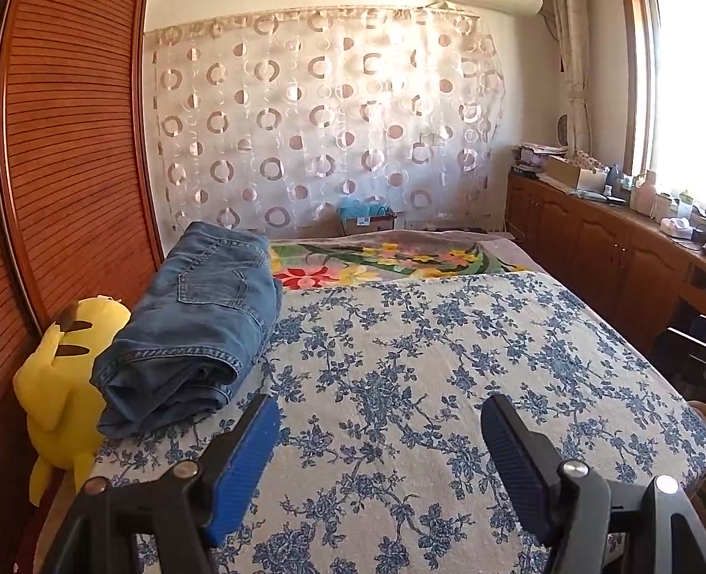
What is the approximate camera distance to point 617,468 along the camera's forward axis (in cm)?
21.4

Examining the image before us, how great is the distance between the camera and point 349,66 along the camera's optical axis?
5.881 feet

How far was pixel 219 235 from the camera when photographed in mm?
461

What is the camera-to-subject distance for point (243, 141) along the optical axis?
1931mm

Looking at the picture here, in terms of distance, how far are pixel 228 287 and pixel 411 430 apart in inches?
9.79

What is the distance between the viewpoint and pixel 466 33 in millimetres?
1697

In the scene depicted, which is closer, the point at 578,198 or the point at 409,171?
the point at 578,198

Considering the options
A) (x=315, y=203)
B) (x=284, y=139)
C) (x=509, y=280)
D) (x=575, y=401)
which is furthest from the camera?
(x=315, y=203)

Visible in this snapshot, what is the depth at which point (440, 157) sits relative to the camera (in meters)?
2.071

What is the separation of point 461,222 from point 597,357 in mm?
2022

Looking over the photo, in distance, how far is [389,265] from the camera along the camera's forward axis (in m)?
1.315

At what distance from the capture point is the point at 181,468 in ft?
0.226

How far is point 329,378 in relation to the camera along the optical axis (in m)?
0.368

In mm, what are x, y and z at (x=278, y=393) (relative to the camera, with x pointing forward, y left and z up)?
(349, 81, -112)

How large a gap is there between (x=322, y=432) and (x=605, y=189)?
1.979 metres

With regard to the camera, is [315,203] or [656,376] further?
[315,203]

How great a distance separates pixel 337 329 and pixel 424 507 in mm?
270

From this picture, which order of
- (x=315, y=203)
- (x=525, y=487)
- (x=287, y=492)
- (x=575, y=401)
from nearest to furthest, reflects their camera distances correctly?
1. (x=525, y=487)
2. (x=287, y=492)
3. (x=575, y=401)
4. (x=315, y=203)

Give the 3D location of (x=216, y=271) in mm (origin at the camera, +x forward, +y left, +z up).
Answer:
(400, 167, 21)

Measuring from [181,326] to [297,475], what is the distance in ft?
0.588

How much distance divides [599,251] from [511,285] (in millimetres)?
1263

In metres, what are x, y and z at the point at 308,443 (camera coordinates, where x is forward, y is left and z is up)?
(0.287, 0.043, -0.140)
